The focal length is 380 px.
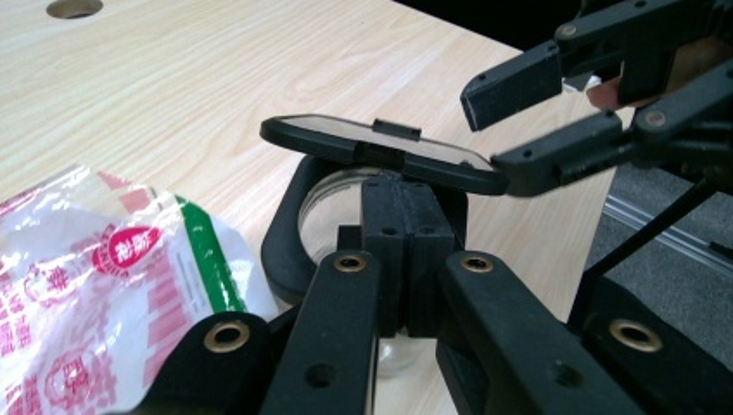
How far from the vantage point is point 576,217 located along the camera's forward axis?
269 mm

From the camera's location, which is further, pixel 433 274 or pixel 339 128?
pixel 339 128

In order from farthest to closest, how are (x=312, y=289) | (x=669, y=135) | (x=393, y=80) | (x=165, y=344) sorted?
1. (x=393, y=80)
2. (x=165, y=344)
3. (x=669, y=135)
4. (x=312, y=289)

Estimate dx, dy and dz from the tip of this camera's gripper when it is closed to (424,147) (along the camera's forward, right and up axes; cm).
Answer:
(4.6, 1.4, 2.7)

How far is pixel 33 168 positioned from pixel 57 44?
6.29 inches

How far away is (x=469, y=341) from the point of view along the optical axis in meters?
0.064

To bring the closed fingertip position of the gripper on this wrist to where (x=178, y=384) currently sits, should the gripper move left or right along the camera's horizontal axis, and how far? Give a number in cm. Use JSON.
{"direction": "left", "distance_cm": 3.5}

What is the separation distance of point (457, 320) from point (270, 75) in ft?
1.045

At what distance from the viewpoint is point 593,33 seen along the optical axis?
0.137m

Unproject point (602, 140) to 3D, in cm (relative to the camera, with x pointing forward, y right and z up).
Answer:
(12.8, 8.1, 2.3)

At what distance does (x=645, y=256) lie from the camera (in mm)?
1038

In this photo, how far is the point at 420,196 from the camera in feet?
0.336

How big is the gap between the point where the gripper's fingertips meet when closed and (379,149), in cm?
4.3

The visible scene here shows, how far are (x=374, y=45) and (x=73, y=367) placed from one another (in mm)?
354

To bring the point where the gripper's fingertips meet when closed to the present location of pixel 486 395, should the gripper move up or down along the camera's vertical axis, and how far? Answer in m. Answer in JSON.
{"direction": "down", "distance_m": 0.031}

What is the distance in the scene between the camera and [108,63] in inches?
12.90

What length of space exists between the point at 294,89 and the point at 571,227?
0.247 m

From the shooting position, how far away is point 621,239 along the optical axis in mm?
1066

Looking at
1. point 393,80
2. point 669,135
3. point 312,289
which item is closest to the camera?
point 312,289

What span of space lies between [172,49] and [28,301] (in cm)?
27.4

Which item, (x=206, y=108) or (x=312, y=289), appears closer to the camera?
(x=312, y=289)

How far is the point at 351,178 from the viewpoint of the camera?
6.13 inches

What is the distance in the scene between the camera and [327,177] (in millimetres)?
155

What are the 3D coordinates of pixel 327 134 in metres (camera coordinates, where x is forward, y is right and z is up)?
(0.145, -0.015, 0.028)

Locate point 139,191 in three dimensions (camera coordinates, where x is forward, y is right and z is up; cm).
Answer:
(17.3, -10.5, 0.8)

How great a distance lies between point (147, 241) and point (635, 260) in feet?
3.963

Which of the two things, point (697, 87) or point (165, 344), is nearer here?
point (697, 87)
